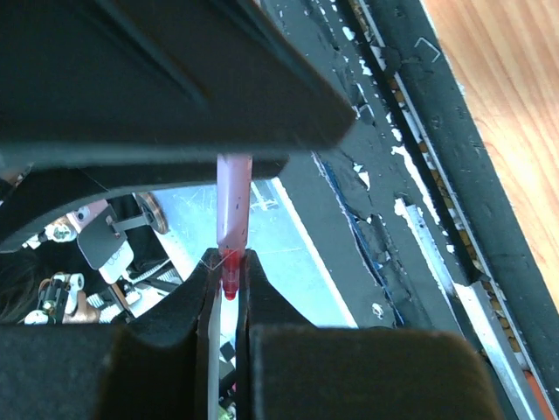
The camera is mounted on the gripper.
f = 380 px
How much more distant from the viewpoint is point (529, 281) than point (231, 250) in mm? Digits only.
76
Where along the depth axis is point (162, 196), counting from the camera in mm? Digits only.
565
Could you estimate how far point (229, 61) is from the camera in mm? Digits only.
84
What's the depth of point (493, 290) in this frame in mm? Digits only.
219
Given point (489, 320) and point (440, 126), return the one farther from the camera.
point (489, 320)
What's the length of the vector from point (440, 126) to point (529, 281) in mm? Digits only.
92
